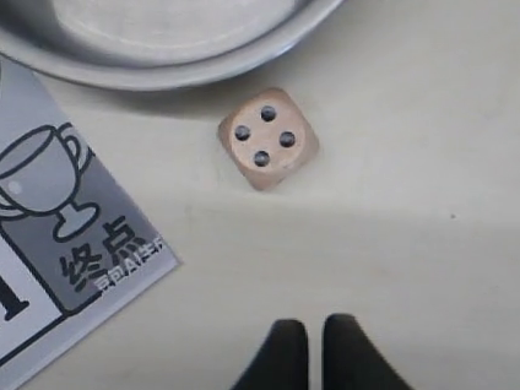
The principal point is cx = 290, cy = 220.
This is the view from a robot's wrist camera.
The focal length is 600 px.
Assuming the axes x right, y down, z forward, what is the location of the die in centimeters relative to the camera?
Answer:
[-0.8, -3.0, 21.4]
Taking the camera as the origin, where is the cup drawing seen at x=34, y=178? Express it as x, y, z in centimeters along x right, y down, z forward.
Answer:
[-10.2, -1.7, 24.3]
